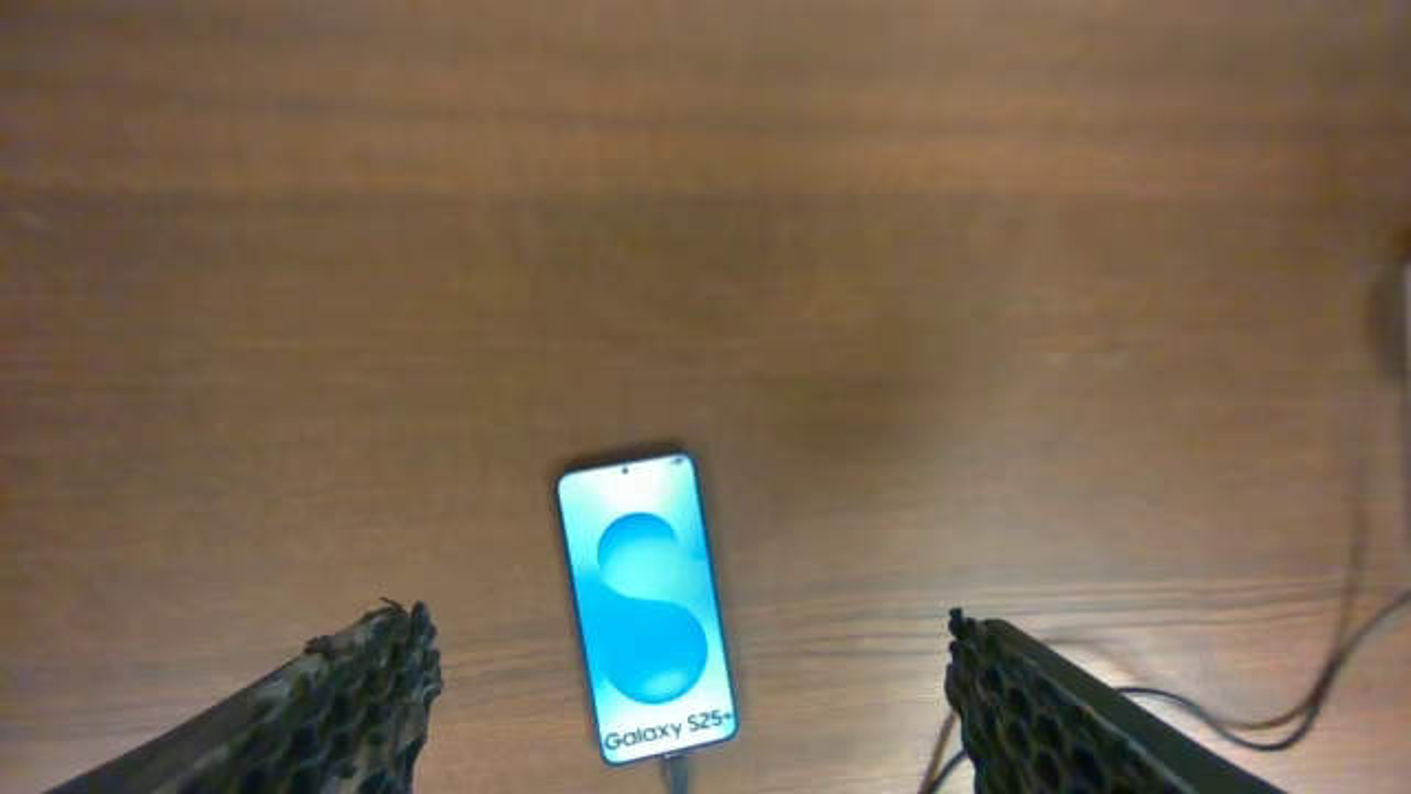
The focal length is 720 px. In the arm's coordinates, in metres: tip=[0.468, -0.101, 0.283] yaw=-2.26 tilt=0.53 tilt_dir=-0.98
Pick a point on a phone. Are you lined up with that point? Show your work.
Phone: at (629, 499)
Spot straight below the gripper: (615, 487)
Offset right in the picture ≈ 0.008 m
Offset up in the picture ≈ -0.006 m
Picture right, in the arm's axes = (cos(yaw), sin(yaw)) = (cos(-2.26), sin(-2.26)) = (-0.636, -0.772)
Picture up, in the arm's axes = (-sin(yaw), cos(yaw)) = (0.772, -0.636)
Move = offset right × picture right + offset up × picture up = 0.008 × (-0.636, -0.772) + (-0.006) × (0.772, -0.636) = (-0.010, -0.002) m
Goal = tip + move = (0.468, -0.101) + (-0.010, -0.002) = (0.458, -0.103) m
Length of the move = √((-0.010)² + (-0.002)²) = 0.010 m
Lined up (within 0.02 m)? 0.010 < 0.02, so yes
